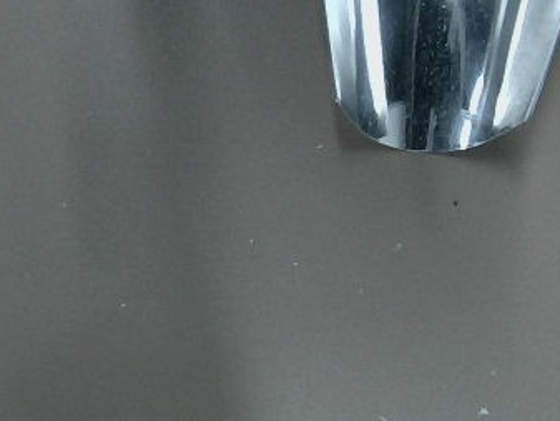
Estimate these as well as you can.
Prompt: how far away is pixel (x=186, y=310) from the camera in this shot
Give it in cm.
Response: 29.1 cm

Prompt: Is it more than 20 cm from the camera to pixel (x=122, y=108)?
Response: yes

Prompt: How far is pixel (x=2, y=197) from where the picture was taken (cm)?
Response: 29.4 cm

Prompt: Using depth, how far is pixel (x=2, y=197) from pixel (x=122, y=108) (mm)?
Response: 56 mm

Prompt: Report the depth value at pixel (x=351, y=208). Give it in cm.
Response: 29.0 cm

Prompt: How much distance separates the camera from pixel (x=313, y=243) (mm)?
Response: 290 mm

